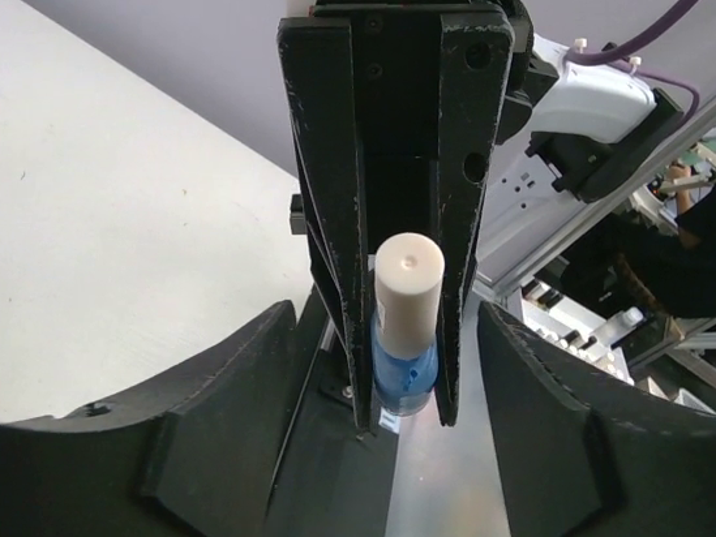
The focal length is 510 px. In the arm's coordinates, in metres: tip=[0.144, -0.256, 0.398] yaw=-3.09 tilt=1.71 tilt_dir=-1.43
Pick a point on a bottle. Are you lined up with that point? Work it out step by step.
Bottle: pixel (408, 265)
Spot straight below the gripper: (346, 350)
Gap right in the image ≈ -0.015 m, after correcting for the viewing angle (in raw pixels, the point is right of the landing spot)
Gap up in the image ≈ -0.018 m, after correcting for the viewing angle (in raw pixels, the point is above the landing spot)
Image right, in the arm's axes = (cos(yaw), sin(yaw)) = (cos(-3.09), sin(-3.09)) = (-0.999, -0.052)
Image up, in the arm's axes = (-sin(yaw), cos(yaw)) = (0.052, -0.999)
Move = gap right × image right + gap up × image up = -0.015 × (-0.999, -0.052) + (-0.018) × (0.052, -0.999) = (0.014, 0.019) m
Target = tip + move = (0.144, -0.256) + (0.014, 0.019) = (0.158, -0.237) m
Length of the move = √(0.014² + 0.019²) = 0.024 m
Lined up (within 0.02 m)? 0.024 ≥ 0.02, so no
